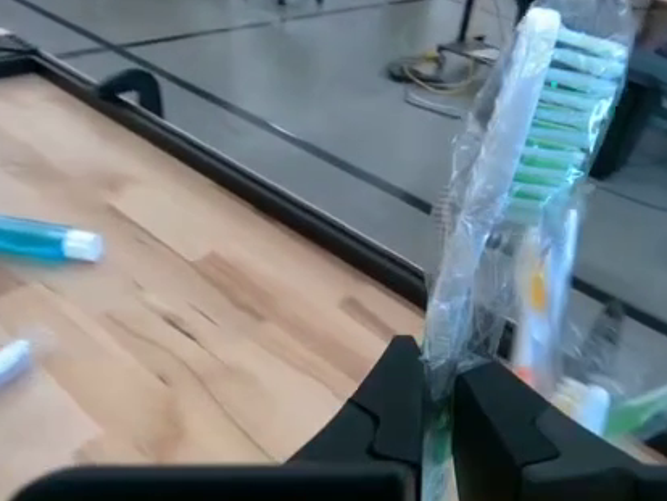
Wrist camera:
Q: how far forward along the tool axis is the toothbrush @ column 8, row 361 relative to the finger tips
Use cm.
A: 18.1 centimetres
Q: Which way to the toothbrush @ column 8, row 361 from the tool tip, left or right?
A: left
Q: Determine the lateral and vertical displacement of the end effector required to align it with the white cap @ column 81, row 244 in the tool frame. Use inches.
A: 9.6 inches left, 2.6 inches down
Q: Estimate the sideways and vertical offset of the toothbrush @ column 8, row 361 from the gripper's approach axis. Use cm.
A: 24.0 centimetres left, 10.8 centimetres down
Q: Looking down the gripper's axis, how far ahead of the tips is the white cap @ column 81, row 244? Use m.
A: 0.286 metres
